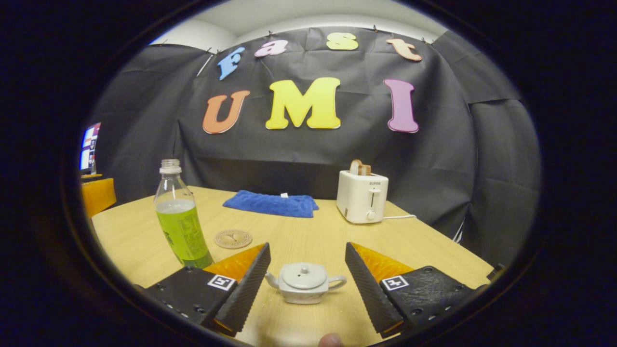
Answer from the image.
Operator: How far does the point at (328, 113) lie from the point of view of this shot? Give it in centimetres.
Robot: 62.5 cm
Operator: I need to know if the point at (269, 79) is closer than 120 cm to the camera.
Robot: Yes
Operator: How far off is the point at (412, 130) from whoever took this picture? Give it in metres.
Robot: 0.529 m
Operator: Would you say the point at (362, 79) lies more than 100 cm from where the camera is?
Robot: No
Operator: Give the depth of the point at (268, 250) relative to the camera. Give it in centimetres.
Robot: 13.8 cm
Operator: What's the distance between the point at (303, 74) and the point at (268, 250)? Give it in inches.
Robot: 33.2 in
